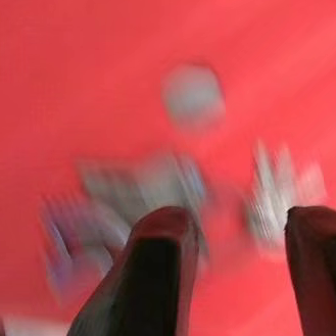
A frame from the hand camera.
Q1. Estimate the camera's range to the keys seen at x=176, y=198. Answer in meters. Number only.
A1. 0.195

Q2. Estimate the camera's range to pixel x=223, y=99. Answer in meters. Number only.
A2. 0.203

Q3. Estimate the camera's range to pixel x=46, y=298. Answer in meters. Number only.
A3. 0.202

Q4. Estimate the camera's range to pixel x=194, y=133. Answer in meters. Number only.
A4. 0.202

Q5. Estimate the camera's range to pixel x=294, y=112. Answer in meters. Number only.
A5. 0.198

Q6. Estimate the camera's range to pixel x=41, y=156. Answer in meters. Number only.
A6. 0.213

